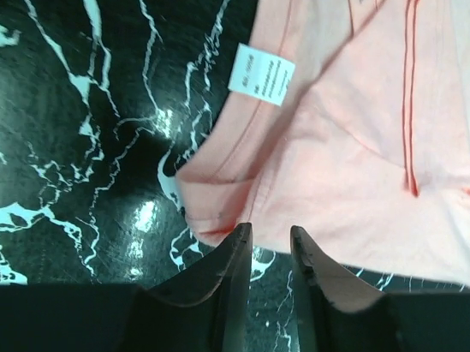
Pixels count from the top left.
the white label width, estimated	0.03 meters
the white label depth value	0.19 meters
